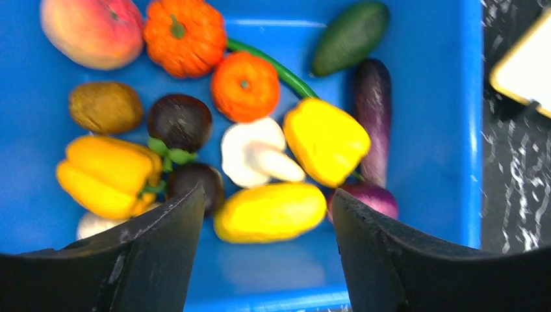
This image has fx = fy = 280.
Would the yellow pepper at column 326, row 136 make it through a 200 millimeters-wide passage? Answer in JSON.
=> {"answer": true}
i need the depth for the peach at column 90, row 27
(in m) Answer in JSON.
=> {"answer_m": 0.229}
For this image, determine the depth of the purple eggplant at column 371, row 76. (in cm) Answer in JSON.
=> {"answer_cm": 30.1}
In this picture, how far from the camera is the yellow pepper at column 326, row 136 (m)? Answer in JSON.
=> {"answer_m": 0.274}
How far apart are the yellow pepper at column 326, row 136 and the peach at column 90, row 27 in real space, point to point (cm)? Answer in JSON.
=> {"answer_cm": 22.5}
